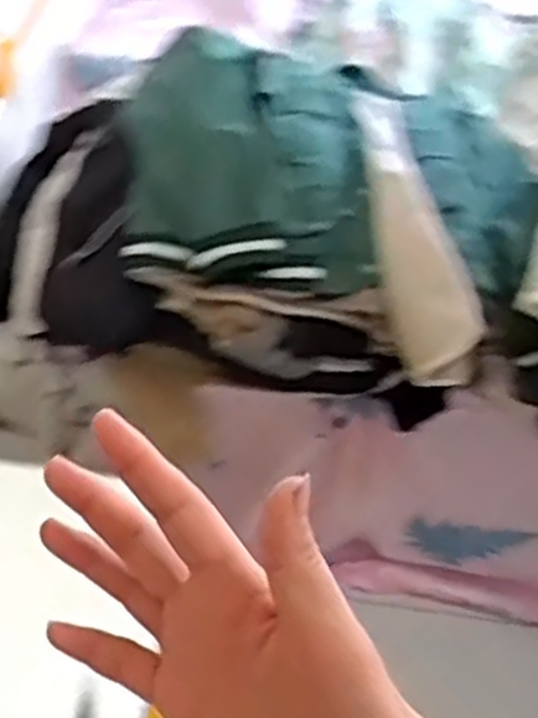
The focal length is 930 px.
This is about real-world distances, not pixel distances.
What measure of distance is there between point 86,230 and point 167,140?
157 millimetres

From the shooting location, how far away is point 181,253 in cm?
118.9

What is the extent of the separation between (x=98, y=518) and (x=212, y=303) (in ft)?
2.944

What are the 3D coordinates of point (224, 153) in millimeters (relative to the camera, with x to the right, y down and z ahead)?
(-59, -261, 1228)

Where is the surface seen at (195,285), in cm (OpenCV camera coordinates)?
(-9.7, -9.3, 122.0)

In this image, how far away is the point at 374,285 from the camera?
1.177m

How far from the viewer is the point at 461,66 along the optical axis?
182.4 cm

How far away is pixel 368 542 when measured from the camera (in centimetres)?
161.1

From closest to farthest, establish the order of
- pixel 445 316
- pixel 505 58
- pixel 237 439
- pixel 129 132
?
pixel 445 316
pixel 129 132
pixel 237 439
pixel 505 58

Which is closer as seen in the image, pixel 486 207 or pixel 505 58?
pixel 486 207

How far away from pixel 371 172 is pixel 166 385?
0.420 m

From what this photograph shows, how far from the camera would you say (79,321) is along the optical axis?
1235 mm

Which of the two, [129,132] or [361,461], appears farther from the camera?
[361,461]

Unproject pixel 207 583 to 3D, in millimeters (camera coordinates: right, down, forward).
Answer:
(-21, 78, 316)

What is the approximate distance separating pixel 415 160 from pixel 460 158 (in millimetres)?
64

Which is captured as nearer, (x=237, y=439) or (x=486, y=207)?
(x=486, y=207)

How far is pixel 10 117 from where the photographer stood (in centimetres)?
142.0

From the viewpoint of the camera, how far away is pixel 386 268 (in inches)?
46.65

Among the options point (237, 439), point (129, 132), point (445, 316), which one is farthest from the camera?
point (237, 439)

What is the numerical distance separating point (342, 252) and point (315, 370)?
6.11 inches

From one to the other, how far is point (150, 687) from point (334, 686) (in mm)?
83

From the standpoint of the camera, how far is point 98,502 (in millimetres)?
341

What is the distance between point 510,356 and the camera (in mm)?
1309
